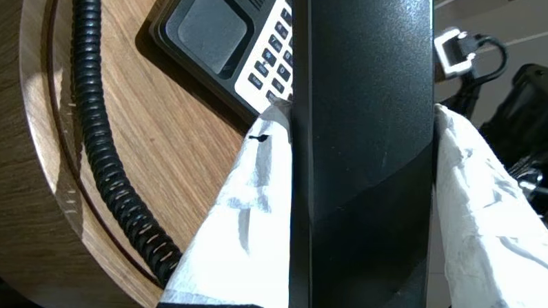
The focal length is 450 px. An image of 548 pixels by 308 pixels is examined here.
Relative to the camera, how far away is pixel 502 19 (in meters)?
0.881

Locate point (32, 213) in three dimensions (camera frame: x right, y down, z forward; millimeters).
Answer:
(-147, 37, 291)

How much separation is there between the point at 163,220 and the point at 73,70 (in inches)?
4.55

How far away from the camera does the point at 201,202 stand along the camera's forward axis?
354mm

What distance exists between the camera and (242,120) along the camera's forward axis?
1.302 ft

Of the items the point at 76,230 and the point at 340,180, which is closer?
the point at 340,180

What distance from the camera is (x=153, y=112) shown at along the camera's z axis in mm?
334

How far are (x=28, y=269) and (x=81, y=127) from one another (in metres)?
0.133

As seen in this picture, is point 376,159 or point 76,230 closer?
point 376,159

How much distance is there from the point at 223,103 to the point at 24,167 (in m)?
0.157

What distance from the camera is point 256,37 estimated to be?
376mm

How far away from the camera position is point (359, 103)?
0.119 meters

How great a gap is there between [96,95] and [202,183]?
0.111 m

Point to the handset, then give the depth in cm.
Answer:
(360, 25), 11.8 cm

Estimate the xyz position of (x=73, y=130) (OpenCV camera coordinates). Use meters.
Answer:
(-0.119, -0.014, 0.281)

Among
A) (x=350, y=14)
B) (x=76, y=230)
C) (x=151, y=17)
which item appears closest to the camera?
(x=350, y=14)

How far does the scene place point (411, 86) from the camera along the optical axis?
11.9 centimetres

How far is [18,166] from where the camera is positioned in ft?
0.916
